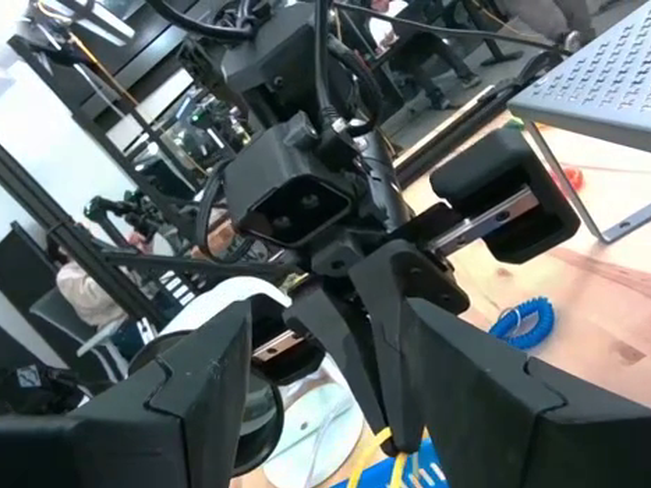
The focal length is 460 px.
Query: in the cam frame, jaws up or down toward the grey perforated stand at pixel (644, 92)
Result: up
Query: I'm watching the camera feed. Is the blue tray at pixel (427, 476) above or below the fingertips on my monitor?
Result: below
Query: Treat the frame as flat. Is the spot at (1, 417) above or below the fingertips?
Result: below
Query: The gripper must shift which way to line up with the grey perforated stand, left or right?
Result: right
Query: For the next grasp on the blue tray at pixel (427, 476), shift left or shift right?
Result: right
